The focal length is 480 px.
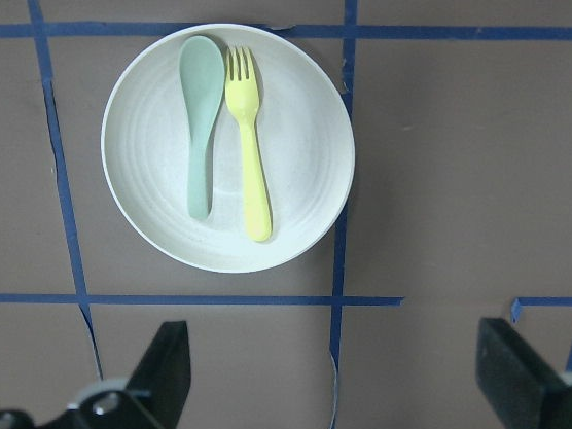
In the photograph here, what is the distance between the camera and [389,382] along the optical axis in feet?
1.596

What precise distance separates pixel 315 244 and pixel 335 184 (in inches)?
2.70

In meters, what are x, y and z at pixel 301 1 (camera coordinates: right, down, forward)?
(0.012, -0.160, 0.360)

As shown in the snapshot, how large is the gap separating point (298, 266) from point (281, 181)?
0.279ft

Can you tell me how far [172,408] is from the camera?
0.415ft

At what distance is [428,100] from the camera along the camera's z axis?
38.4 centimetres

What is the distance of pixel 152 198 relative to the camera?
0.405 metres

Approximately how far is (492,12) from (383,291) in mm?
251

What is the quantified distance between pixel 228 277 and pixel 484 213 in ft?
0.774

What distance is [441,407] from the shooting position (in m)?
0.498

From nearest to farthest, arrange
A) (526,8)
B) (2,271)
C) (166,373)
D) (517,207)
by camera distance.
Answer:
(166,373) < (526,8) < (517,207) < (2,271)

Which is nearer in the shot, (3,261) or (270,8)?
(270,8)

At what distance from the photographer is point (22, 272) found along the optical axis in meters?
0.445

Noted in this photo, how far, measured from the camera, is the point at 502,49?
0.369 meters

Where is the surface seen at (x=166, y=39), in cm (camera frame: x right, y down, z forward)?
(-8.6, -12.5, 34.5)

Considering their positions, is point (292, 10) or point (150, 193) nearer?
point (292, 10)

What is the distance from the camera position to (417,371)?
18.94 inches

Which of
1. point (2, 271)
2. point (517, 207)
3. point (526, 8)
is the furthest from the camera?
point (2, 271)

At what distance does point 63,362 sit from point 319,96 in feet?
1.180

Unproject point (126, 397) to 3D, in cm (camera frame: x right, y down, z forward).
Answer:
(-3.4, 3.9, 10.3)

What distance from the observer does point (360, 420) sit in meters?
0.505

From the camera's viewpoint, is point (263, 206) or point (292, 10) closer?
point (292, 10)

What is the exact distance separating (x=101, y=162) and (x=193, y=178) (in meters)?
0.082
